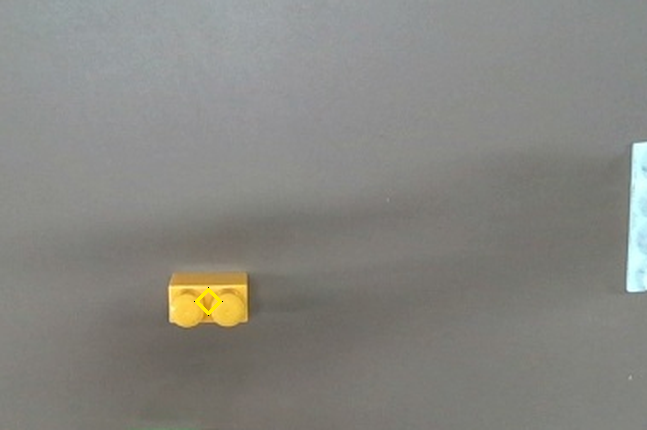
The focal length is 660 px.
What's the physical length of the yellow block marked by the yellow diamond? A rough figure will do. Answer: Around 6 centimeters.
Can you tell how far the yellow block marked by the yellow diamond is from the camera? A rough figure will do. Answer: Around 52 centimeters.
